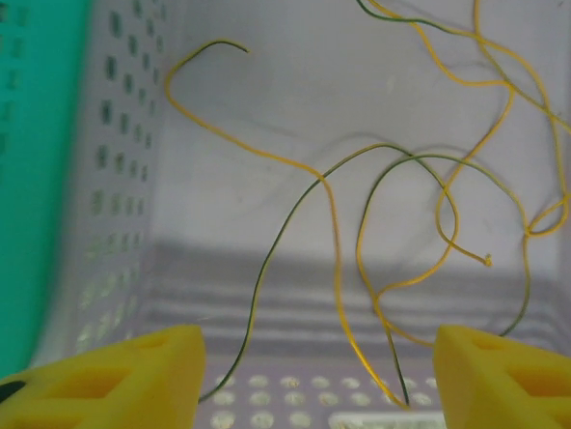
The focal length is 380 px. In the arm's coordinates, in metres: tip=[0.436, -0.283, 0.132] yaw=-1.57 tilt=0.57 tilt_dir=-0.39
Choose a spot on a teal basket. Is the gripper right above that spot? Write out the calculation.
Teal basket: at (43, 5)
Going straight down, the gripper lands at: (270, 287)
Offset right in the image: about -0.064 m
Offset up in the image: about 0.079 m
Image right, in the arm's axes = (cos(yaw), sin(yaw)) = (cos(-1.57), sin(-1.57)) = (0.001, -1.000)
Image up, in the arm's axes = (-sin(yaw), cos(yaw)) = (1.000, 0.001)
Move = offset right * image right + offset up * image up = -0.064 * (0.001, -1.000) + 0.079 * (1.000, 0.001) = (0.079, 0.064) m
Goal = tip + move = (0.436, -0.283) + (0.079, 0.064) = (0.515, -0.219) m
Length of the move = sqrt(0.079^2 + 0.064^2) = 0.102 m
Lined up (within 0.02 m)? 0.102 >= 0.02, so no
